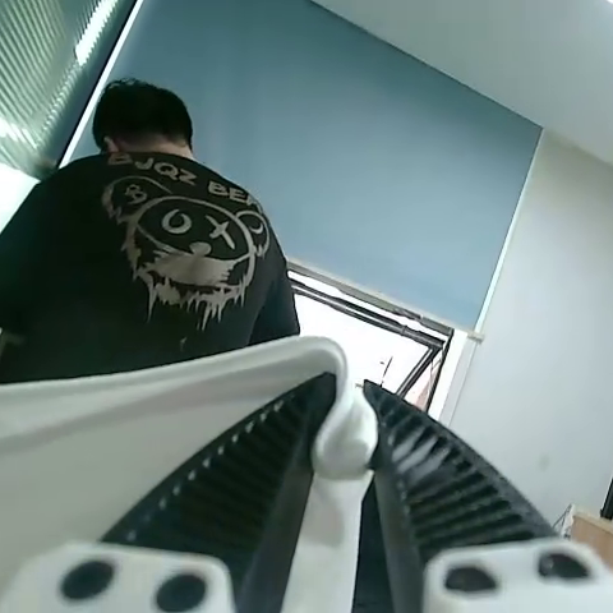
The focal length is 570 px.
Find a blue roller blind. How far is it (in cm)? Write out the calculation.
Location: (368, 167)
Endpoints: (129, 35), (503, 240)
Apparent size = √((503 − 129)² + (240 − 35)²) = 426 px
Physical size ≈ 140.9 cm
Distance from the camera = focal length × physical size / apparent size = 570 × 140.9 / 426 = 188.5 cm
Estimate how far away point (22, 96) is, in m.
1.539
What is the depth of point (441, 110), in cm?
207.8
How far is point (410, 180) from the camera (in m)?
2.028
